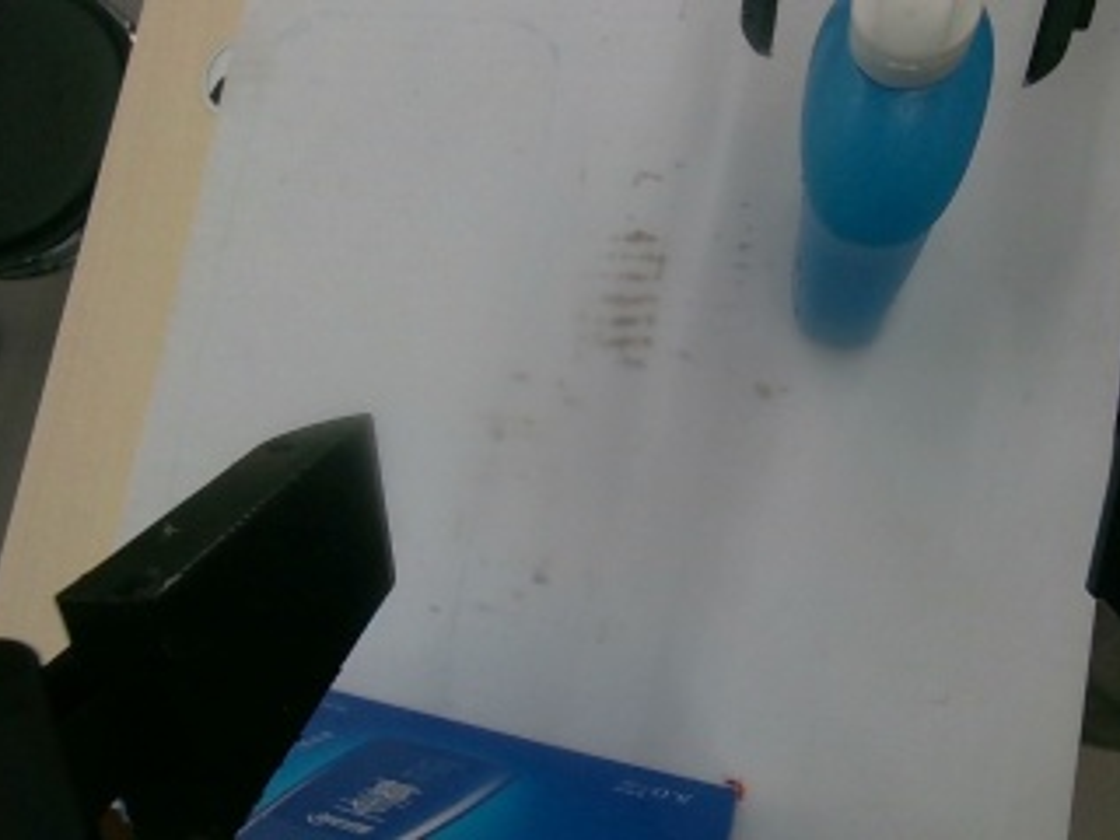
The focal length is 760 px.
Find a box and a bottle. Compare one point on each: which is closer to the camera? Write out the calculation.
Box: at (390, 775), depth ≈ 29.6 cm
Bottle: at (901, 61), depth ≈ 19.8 cm
Compare the depths: 19.8 < 29.6
Closer to the camera: bottle
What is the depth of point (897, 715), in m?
0.35
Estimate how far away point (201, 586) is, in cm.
6.6
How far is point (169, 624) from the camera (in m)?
0.06
